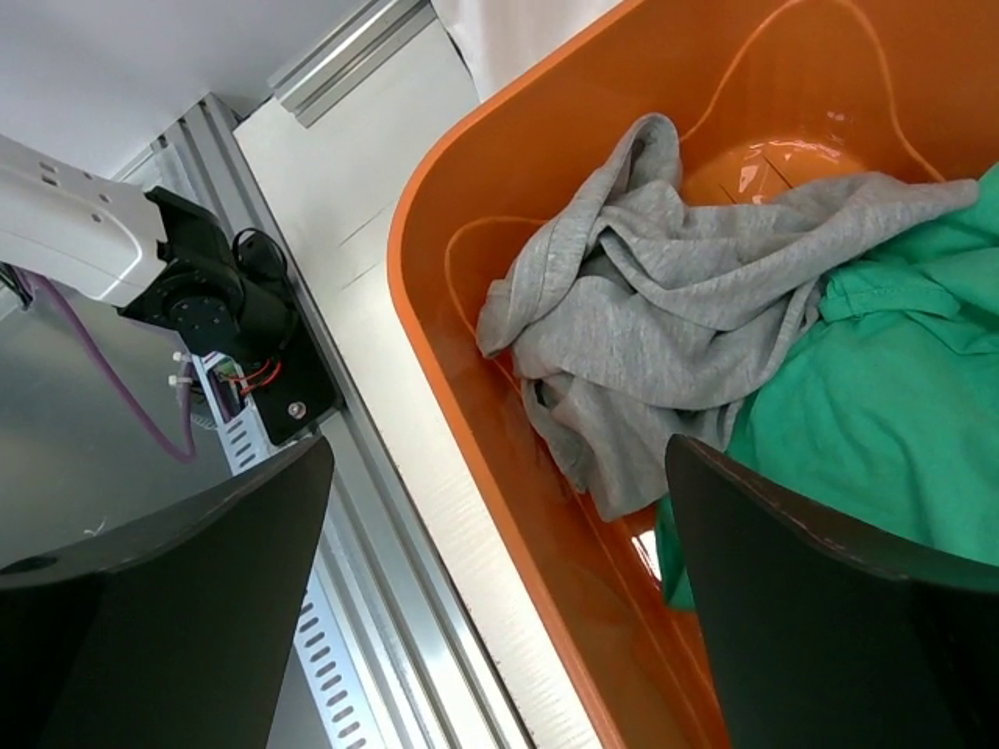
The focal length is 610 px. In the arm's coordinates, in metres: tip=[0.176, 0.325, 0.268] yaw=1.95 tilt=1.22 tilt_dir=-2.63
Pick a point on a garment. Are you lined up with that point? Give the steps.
Garment: at (647, 311)
Spot straight below the gripper: (613, 515)
Gap right in the picture ≈ 0.028 m
Gap up in the picture ≈ 0.086 m
Picture right, in the arm's axes = (cos(yaw), sin(yaw)) = (cos(1.95), sin(1.95)) = (-0.370, 0.929)
Picture up, in the arm's axes = (-sin(yaw), cos(yaw)) = (-0.929, -0.370)
Move = gap right * picture right + gap up * picture up = 0.028 * (-0.370, 0.929) + 0.086 * (-0.929, -0.370) = (-0.090, -0.006) m
Target = tip + move = (0.176, 0.325) + (-0.090, -0.006) = (0.086, 0.319) m
Distance to move = sqrt((-0.090)^2 + (-0.006)^2) = 0.090 m
Lined up (within 0.02 m)? 0.090 >= 0.02, so no
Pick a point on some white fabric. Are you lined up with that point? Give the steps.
White fabric: at (501, 38)
Spot straight below the gripper: (613, 515)
Gap right in the picture ≈ -0.049 m
Gap up in the picture ≈ 0.297 m
Picture right, in the arm's axes = (cos(yaw), sin(yaw)) = (cos(1.95), sin(1.95)) = (-0.370, 0.929)
Picture up, in the arm's axes = (-sin(yaw), cos(yaw)) = (-0.929, -0.370)
Move = gap right * picture right + gap up * picture up = -0.049 * (-0.370, 0.929) + 0.297 * (-0.929, -0.370) = (-0.258, -0.155) m
Target = tip + move = (0.176, 0.325) + (-0.258, -0.155) = (-0.082, 0.170) m
Distance to move = sqrt((-0.258)^2 + (-0.155)^2) = 0.301 m
Lined up (within 0.02 m)? 0.301 >= 0.02, so no
